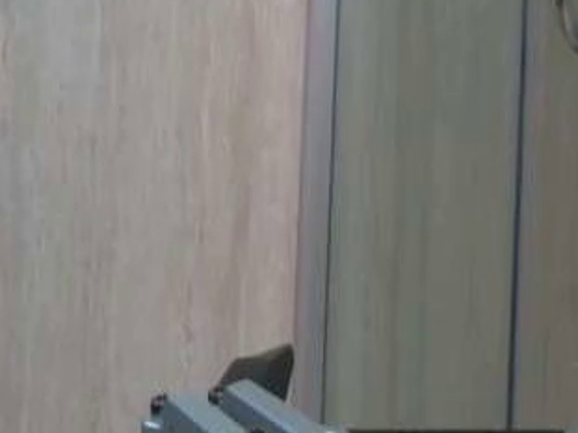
<question>Which one is more distant from the lens: the spot at (287, 144) or the spot at (519, 103)?</question>
<answer>The spot at (287, 144) is the more distant one.</answer>
<question>is the camera less than 100 centimeters away from the spot at (261, 320)</question>
<answer>yes</answer>
<question>What is the depth value of the spot at (411, 58)? Round it.</question>
<answer>Depth: 66 centimeters.</answer>
<question>Tell me the distance between the camera and the spot at (398, 394). Round it.</question>
<answer>I'd estimate 67 centimeters.</answer>
